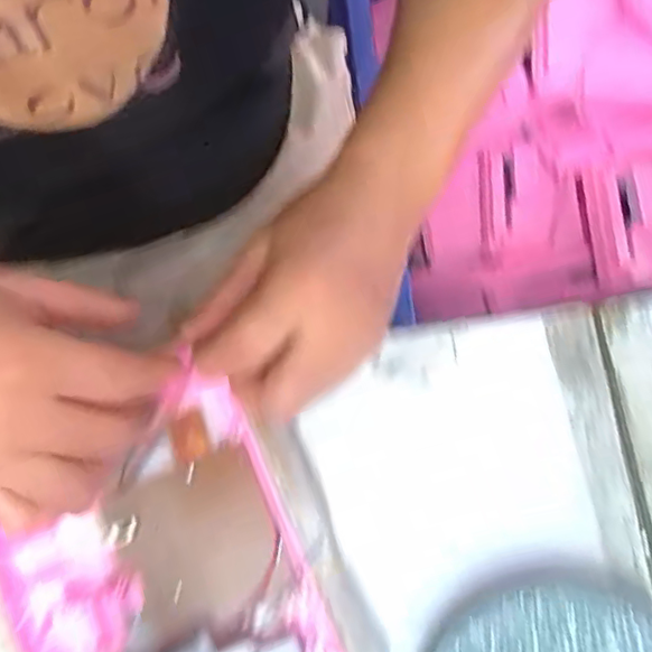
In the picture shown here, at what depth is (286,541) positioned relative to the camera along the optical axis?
11.47 inches

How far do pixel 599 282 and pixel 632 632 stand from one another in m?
0.395

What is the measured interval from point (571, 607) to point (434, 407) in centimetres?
11.3

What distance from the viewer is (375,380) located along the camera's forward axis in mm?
347

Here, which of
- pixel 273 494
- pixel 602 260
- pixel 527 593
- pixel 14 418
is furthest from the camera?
pixel 602 260

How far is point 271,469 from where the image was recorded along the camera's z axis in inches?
11.73

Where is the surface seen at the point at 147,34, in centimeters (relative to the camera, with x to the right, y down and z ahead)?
(-6.6, -10.7, 22.9)

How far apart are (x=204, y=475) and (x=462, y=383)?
5.76 inches

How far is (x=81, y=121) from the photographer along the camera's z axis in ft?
0.847

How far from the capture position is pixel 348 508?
335mm

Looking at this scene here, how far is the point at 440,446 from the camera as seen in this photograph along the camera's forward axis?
0.350 meters

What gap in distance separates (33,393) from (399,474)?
7.60 inches

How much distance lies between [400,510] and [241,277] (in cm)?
14.7

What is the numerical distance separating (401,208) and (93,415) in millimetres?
165

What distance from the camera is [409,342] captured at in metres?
0.358

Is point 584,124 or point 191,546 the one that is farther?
point 584,124

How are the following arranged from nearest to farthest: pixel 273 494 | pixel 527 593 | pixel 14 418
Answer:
pixel 14 418 < pixel 273 494 < pixel 527 593

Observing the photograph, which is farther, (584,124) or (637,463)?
(584,124)

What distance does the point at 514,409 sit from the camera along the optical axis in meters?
0.356

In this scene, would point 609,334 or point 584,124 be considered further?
point 584,124

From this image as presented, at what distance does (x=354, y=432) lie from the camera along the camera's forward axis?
0.341m

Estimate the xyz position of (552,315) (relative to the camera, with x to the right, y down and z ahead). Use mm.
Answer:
(122, -6, 365)

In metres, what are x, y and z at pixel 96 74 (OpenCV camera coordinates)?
(-0.089, -0.097, 0.237)
